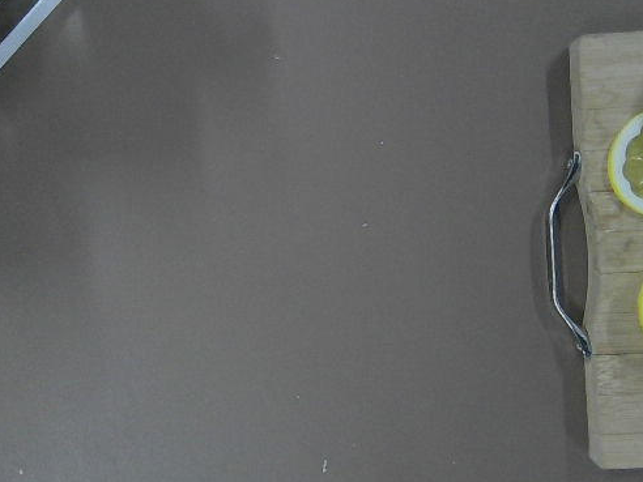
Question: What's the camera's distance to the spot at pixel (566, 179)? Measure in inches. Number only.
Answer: 13

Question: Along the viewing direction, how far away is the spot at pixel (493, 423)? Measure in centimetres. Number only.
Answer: 35

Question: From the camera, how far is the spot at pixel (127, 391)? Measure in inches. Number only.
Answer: 14

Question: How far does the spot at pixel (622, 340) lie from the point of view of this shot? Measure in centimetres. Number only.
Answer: 33

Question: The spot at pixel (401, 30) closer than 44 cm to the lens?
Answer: Yes.

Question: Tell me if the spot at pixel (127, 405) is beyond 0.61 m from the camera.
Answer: No.

